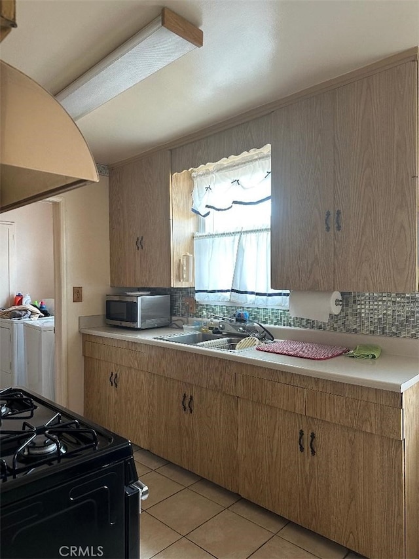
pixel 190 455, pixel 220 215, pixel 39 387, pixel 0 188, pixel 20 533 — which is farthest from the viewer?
pixel 39 387

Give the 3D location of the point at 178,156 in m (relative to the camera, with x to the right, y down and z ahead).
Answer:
(-0.23, -0.91, 2.97)

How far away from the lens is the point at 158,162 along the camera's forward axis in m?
3.12

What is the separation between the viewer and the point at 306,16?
1.53 meters

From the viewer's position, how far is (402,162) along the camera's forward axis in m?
1.83

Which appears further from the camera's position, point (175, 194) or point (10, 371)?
point (10, 371)

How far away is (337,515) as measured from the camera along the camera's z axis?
1.83 meters

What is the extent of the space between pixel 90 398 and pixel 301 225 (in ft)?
7.53

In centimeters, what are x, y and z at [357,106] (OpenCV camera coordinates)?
(73, -85, 197)

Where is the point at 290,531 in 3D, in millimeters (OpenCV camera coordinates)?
(407, 1265, 2020)

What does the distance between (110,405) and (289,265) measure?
72.5 inches

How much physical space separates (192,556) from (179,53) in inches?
88.5

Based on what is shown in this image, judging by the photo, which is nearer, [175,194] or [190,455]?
[190,455]

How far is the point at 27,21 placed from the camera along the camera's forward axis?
60.8 inches

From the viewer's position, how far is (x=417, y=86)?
5.87 feet

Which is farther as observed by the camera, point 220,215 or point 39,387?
point 39,387

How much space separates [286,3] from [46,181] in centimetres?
107

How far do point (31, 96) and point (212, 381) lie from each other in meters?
1.76

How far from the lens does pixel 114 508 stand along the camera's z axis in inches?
42.3

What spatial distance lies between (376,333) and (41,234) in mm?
4266

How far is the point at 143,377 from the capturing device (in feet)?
9.28

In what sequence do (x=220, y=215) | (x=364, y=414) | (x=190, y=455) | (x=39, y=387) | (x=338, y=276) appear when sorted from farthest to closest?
(x=39, y=387)
(x=220, y=215)
(x=190, y=455)
(x=338, y=276)
(x=364, y=414)

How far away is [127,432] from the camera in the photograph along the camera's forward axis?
2980 millimetres
